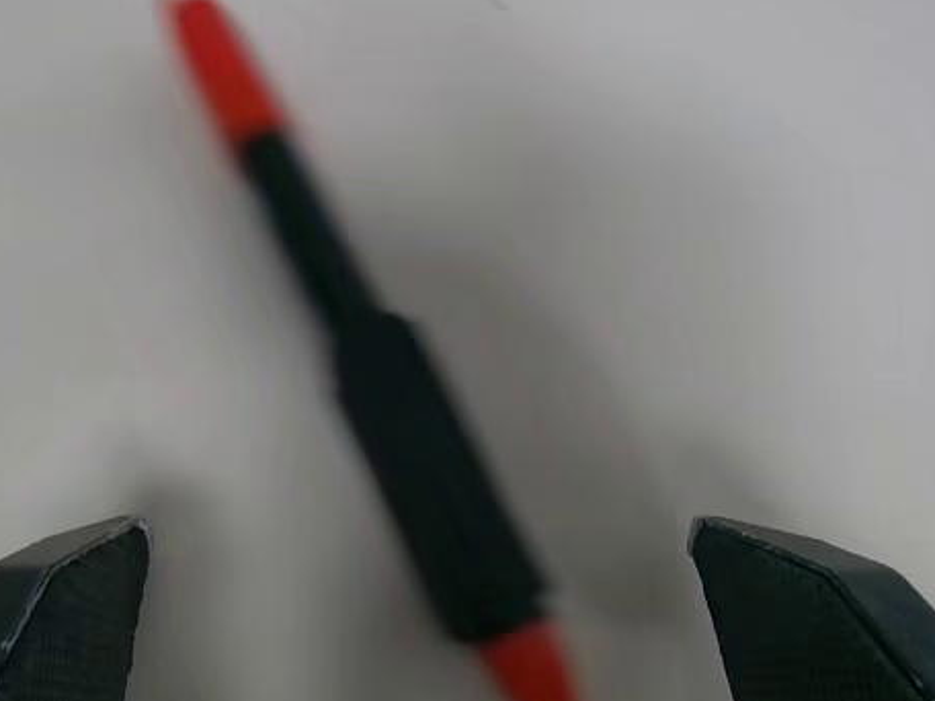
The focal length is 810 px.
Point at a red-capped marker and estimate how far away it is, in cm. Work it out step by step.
Pixel: (474, 562)
Opposite edges: (363, 448), (451, 405)
Size in pixels = √((451 − 363)² + (448 − 405)²) = 98 px
Actual size ≈ 1.3 cm
Depth = focal length × actual size ÷ size in pixels = 810 × 1.3 ÷ 98 = 10.7 cm
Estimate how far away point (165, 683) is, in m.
0.101
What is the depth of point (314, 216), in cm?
11.8
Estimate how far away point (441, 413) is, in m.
0.109
